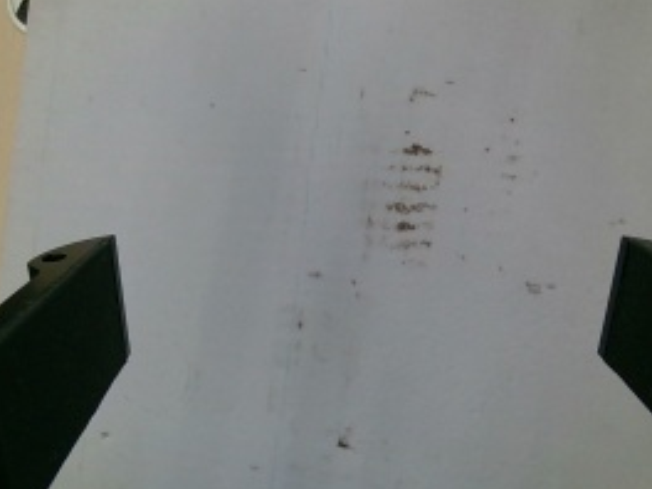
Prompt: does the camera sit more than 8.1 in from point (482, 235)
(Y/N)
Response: Y

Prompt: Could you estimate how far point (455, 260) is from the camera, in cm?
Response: Point (455, 260) sits about 31.3 cm away.

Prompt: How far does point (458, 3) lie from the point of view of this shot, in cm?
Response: I'd estimate 31.4 cm.

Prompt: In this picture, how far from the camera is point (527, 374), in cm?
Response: About 30.8 cm.

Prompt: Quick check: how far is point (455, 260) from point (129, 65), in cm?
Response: Around 23.8 cm.

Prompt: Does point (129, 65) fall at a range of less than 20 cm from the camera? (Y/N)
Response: N

